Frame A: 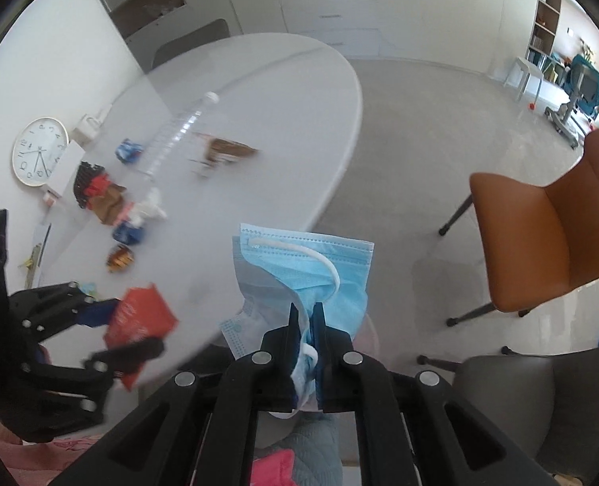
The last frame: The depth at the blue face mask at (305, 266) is 12.4 cm.
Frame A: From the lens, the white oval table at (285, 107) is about 40.2 cm away.
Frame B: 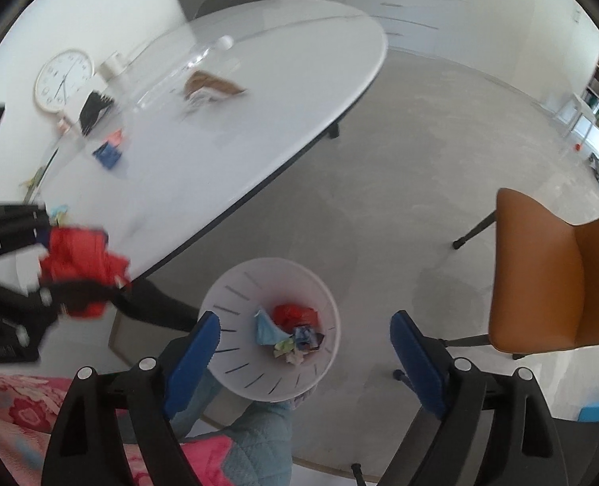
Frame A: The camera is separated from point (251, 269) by 13.0 cm.
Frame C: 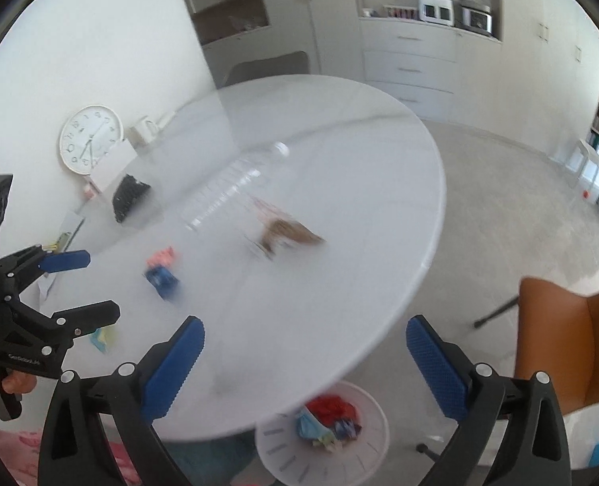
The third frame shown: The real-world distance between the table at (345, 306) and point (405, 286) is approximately 7.6 cm.
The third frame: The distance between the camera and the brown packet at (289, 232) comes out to 28.8 cm.
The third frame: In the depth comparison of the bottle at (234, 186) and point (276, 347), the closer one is point (276, 347).
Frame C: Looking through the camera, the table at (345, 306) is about 27.2 cm away.
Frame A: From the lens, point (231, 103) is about 44.7 cm away.
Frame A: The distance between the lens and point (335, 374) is 7.4 cm.
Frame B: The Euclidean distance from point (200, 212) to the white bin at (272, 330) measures 40.1 cm.
